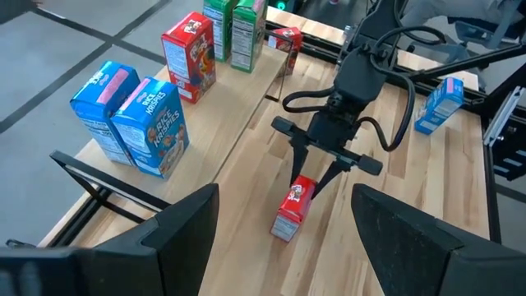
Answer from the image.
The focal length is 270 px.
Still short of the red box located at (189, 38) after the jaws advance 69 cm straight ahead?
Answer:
no
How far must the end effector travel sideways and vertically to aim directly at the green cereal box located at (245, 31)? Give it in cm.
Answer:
Move 4.4 cm left and 9.0 cm up.
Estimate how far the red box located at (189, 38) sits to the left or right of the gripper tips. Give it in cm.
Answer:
From here, 11.5 cm left.
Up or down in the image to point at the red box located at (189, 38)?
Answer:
Nudge it up.
